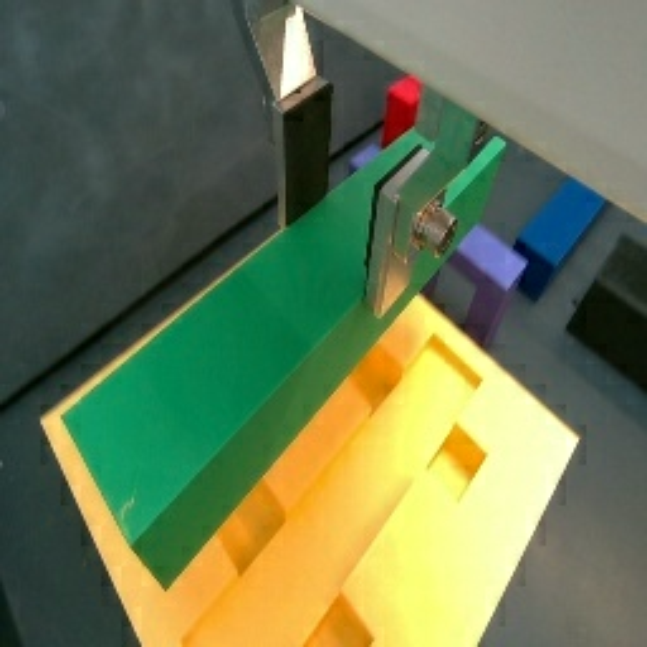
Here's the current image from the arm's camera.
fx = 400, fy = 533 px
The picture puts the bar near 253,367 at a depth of 4.7 inches.
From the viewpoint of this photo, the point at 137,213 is 13.5 inches away.
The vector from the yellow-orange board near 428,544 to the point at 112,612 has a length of 7.4 inches.
